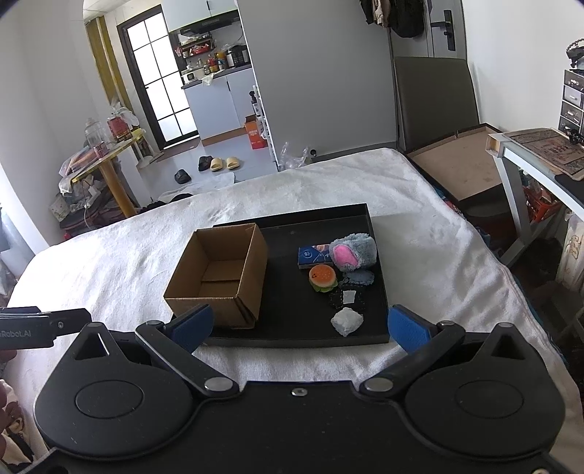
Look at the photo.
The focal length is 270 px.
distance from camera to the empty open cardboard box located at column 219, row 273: 21.5 inches
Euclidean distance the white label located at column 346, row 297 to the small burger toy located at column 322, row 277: 2.2 inches
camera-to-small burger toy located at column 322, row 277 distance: 18.3 inches
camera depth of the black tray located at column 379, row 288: 17.7 inches
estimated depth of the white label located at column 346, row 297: 17.2 inches
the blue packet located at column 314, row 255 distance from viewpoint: 20.5 inches
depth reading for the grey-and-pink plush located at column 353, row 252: 17.7 inches
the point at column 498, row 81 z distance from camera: 25.3 inches
